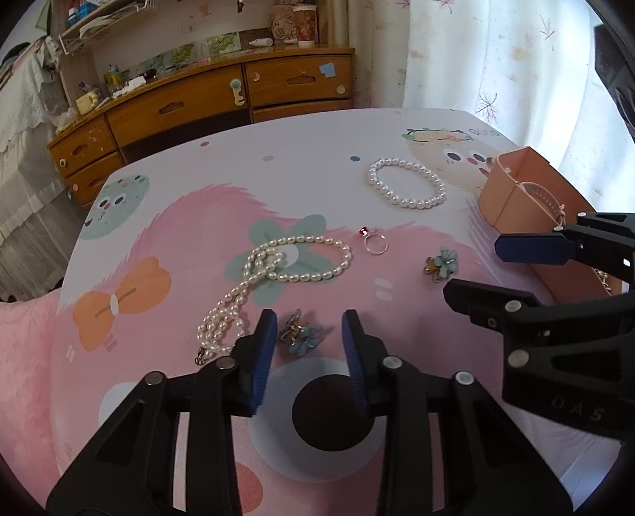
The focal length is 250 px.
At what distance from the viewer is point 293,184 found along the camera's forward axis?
21.6 cm

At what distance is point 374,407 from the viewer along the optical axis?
0.07 m

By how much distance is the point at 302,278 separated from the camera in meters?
0.15

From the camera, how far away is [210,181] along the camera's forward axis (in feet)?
0.74

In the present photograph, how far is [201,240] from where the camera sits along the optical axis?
17.8 centimetres

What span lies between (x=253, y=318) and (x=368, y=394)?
0.09 meters

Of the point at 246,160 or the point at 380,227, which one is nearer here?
the point at 380,227

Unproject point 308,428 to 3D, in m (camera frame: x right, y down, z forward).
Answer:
(-0.004, 0.086, 0.102)

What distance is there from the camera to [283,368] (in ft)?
0.40

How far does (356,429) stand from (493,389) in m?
0.09

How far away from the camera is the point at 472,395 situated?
0.184 feet

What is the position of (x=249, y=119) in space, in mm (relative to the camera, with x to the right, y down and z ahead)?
(-221, -454, 697)

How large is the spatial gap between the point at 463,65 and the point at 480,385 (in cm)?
57.8

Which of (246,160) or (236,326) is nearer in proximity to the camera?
(236,326)

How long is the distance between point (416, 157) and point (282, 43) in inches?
39.65

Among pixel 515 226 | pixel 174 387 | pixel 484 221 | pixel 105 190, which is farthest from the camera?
pixel 105 190

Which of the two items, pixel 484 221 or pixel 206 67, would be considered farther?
pixel 206 67

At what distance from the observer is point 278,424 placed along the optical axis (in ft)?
0.34

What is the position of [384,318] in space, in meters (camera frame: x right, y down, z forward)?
(0.039, 0.035, 0.138)

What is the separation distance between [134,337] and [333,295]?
139mm

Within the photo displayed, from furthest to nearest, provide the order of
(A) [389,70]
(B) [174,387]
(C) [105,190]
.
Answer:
(A) [389,70] > (C) [105,190] > (B) [174,387]

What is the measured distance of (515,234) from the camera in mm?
122

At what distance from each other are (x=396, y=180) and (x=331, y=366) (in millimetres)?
175
